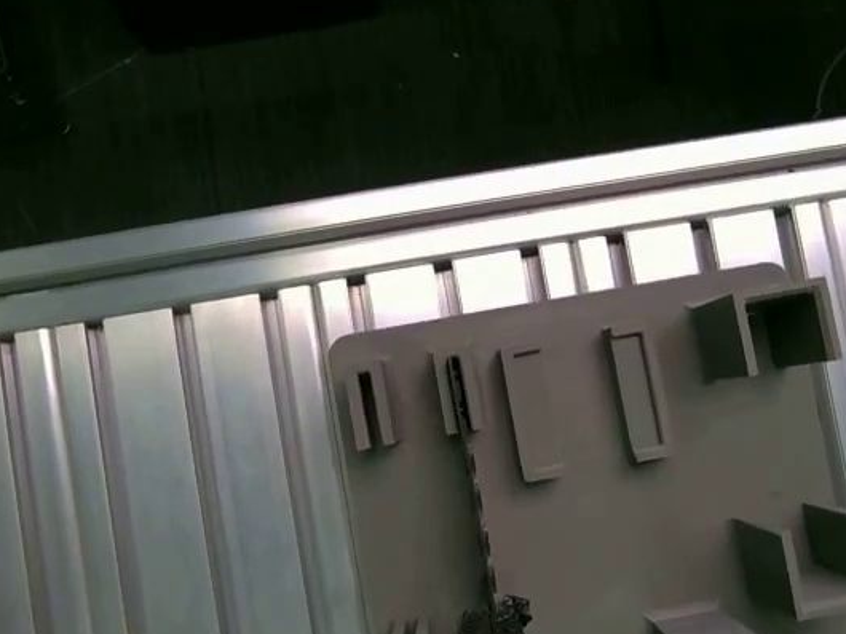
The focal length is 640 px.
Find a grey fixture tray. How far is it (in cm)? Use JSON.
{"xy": [644, 416], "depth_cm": 26.6}
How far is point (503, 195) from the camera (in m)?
0.285
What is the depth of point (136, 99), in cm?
110.2
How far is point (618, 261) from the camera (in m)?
0.289
